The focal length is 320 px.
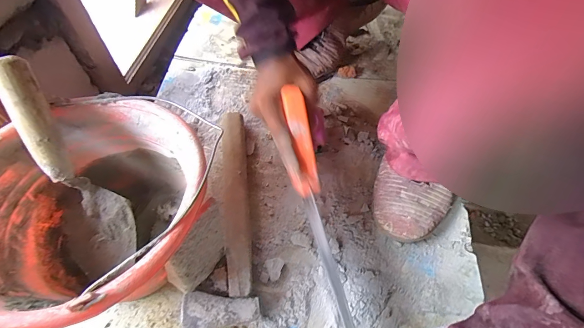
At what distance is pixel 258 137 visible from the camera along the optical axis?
0.528 meters

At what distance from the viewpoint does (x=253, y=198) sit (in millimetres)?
472

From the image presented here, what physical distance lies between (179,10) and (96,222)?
623mm

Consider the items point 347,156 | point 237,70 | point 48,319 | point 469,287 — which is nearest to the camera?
point 48,319

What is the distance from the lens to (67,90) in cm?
51.5

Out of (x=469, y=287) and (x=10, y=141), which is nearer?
(x=10, y=141)

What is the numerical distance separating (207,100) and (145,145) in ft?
0.643

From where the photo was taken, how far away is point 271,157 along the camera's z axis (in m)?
0.509

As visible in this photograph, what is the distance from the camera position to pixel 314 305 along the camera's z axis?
0.394m

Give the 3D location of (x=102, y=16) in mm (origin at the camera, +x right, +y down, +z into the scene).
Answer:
(-394, -308, 647)

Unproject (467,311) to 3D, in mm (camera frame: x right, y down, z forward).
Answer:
(214, 181, 395)

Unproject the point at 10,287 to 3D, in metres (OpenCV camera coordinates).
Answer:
(-0.275, 0.121, 0.298)

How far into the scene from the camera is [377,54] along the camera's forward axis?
0.653m

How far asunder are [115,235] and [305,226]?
0.803ft

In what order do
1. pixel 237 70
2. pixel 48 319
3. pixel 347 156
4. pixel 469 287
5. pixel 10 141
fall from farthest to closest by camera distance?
pixel 237 70
pixel 347 156
pixel 469 287
pixel 10 141
pixel 48 319

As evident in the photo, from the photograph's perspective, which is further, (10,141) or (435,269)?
(435,269)

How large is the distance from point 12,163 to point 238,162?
264mm

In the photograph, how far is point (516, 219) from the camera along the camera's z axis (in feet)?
4.186

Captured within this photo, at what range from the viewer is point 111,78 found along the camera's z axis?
585mm

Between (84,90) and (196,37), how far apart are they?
0.240 m

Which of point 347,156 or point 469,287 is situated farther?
point 347,156

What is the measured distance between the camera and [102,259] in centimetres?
37.9

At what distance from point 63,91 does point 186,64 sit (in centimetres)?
21.0
